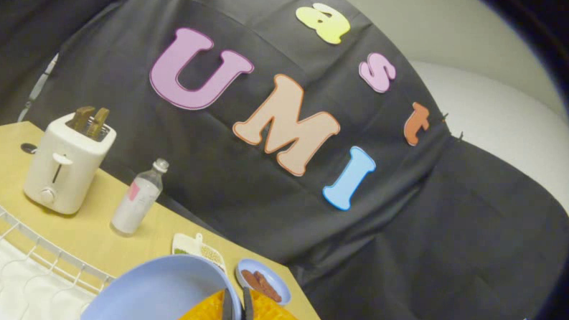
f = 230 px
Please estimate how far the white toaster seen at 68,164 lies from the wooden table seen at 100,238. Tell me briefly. They're about 7.4 inches apart.
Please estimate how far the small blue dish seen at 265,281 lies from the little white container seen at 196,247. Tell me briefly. They're about 9.8 inches apart.
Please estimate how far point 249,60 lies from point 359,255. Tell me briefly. They're about 46.4 inches apart.
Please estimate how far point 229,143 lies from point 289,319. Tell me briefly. They're about 31.2 inches apart.
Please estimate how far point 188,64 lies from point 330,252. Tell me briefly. They're about 44.6 inches apart.
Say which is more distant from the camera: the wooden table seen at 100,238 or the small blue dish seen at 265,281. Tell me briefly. That's the small blue dish.
